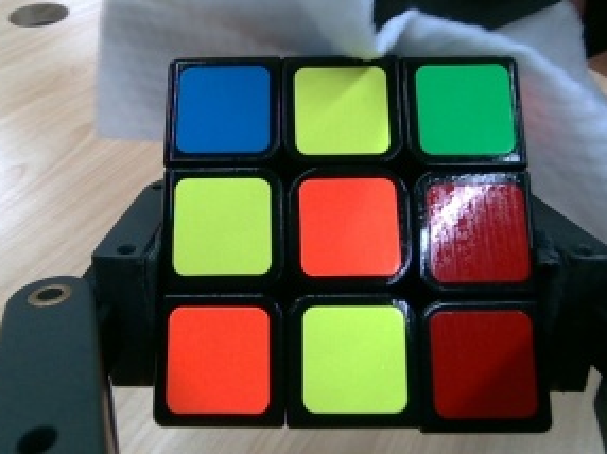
Would the colour puzzle cube go between two walls 3.2 centimetres apart?
[1] No
[2] Yes
1
Say the depth of the colour puzzle cube.
[1] 3.9 centimetres
[2] 7.5 centimetres
2
